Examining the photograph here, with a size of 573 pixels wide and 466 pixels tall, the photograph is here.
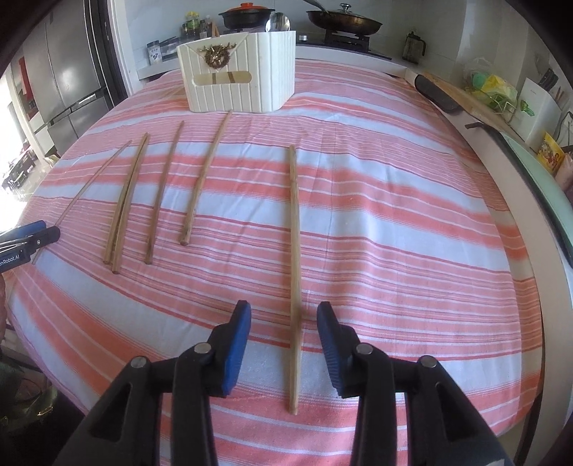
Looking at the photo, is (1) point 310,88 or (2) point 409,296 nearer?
(2) point 409,296

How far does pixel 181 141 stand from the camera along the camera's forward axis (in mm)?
235

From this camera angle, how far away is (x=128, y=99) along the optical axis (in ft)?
1.328

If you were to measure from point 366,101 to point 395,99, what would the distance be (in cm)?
11.2

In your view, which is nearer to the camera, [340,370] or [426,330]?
[340,370]

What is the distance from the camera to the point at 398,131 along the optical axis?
0.253 m

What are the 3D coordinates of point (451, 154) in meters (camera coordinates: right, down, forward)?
(0.255, -0.141, 0.237)

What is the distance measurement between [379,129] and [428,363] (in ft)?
0.957

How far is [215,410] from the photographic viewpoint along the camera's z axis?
93 millimetres

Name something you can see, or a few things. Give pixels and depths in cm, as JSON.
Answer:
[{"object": "striped cloth", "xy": [394, 215], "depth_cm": 17.0}]

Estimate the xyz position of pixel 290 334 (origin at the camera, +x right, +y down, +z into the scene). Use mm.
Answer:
(5, 50, 121)

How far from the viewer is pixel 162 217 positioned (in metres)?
0.169

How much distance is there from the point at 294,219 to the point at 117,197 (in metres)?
0.195

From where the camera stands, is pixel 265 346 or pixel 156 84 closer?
pixel 265 346

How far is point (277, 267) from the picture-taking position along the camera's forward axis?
0.146m

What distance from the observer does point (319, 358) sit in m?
0.112

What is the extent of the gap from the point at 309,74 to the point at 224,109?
28.5 centimetres

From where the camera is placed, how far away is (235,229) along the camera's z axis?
0.162 m
